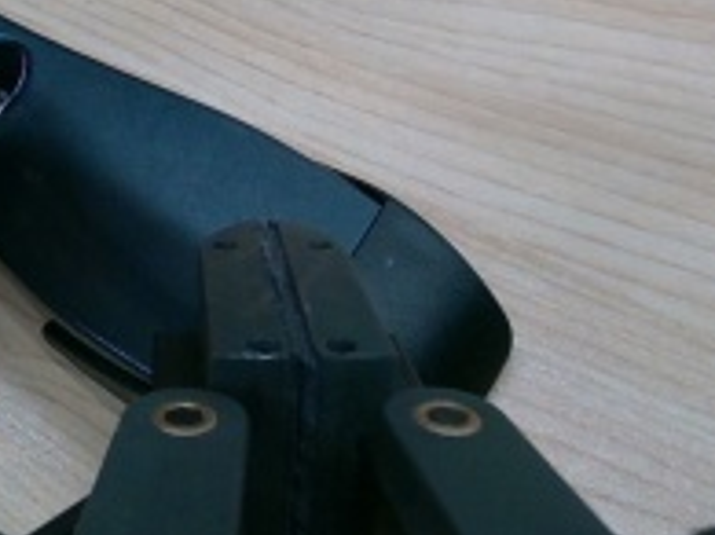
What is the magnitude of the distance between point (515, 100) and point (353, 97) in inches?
1.18

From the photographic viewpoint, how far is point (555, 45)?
0.540ft

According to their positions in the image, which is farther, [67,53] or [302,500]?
[67,53]

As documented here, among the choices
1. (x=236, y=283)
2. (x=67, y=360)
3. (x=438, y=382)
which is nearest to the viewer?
(x=236, y=283)

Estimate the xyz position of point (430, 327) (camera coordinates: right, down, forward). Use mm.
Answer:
(10, 8, 114)

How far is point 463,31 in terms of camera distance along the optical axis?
0.168m

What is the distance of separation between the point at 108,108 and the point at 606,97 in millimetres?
92

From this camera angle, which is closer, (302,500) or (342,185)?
(302,500)

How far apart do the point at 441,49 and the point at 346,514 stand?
0.113 m

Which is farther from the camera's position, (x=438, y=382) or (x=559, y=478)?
(x=438, y=382)

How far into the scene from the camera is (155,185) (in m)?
0.131

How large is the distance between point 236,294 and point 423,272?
1.77 inches

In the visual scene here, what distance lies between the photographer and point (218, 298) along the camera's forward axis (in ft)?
0.267

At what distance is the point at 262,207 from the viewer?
0.118 meters

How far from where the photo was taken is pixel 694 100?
0.512 feet

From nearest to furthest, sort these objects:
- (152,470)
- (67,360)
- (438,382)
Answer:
1. (152,470)
2. (438,382)
3. (67,360)

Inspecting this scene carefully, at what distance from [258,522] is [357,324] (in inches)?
0.83

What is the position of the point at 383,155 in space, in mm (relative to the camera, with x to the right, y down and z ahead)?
(4, -21, 152)

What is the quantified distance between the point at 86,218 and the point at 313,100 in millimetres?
54

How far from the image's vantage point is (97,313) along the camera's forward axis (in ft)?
0.391

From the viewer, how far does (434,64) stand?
164mm

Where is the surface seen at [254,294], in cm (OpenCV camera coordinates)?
(-1.1, 0.3, 8.3)

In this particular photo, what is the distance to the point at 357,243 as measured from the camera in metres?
0.113
